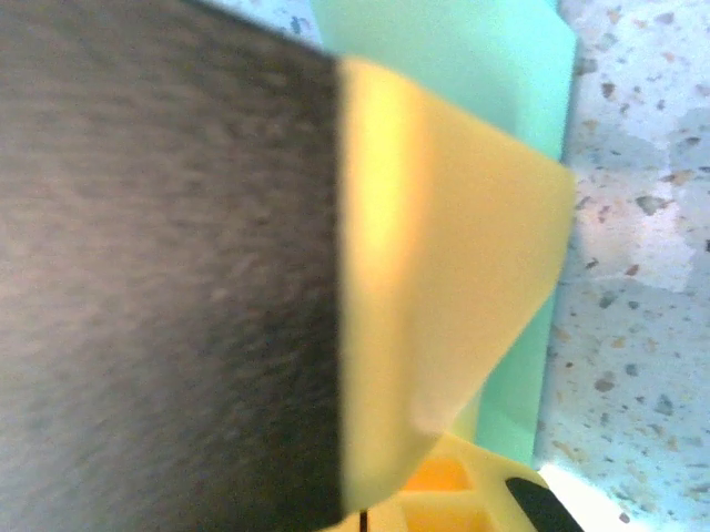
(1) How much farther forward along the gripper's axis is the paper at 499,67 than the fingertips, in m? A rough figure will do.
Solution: Roughly 0.02 metres ahead of the tips.
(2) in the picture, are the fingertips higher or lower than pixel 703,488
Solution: The fingertips are higher in the picture.
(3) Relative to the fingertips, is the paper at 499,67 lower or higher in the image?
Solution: In the image, the paper at 499,67 appears higher than the fingertips.
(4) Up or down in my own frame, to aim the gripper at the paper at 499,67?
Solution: Move the gripper up.
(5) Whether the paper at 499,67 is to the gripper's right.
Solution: yes
